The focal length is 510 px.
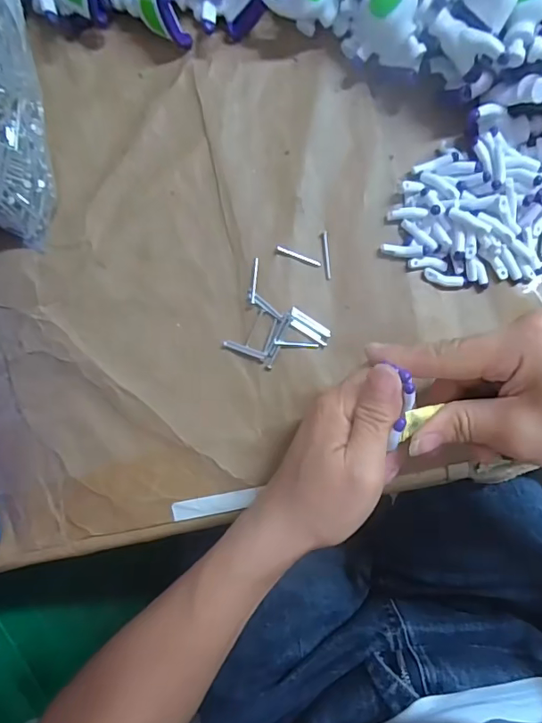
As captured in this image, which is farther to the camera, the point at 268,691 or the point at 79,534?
the point at 268,691

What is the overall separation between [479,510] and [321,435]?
16.6cm

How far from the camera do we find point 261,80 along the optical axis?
1.010 ft

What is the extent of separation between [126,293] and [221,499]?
5.10 inches

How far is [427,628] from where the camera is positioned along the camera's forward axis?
32.3cm

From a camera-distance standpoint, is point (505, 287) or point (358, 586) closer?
point (505, 287)

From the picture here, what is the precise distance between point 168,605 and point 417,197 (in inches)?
9.90

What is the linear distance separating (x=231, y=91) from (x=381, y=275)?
0.420ft

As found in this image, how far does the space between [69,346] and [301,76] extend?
0.644ft

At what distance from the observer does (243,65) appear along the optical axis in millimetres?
310

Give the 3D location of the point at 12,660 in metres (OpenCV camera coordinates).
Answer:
(-0.275, 0.320, 0.528)

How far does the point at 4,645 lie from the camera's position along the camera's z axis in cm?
52.4

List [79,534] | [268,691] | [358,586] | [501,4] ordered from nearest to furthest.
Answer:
[501,4] < [79,534] < [268,691] < [358,586]

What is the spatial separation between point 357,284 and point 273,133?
0.308ft

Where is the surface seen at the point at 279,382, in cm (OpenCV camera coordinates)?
(0.6, 1.4, 29.6)

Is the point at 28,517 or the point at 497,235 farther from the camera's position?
the point at 28,517

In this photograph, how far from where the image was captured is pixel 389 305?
0.950 ft

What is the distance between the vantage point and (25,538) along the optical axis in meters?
0.302

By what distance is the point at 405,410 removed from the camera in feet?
0.748

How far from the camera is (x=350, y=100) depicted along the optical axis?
0.992 ft

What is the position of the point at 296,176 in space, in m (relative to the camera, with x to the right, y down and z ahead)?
(0.016, -0.099, 0.302)

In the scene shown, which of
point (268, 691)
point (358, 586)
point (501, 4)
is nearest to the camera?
point (501, 4)

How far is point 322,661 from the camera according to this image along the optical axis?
338mm
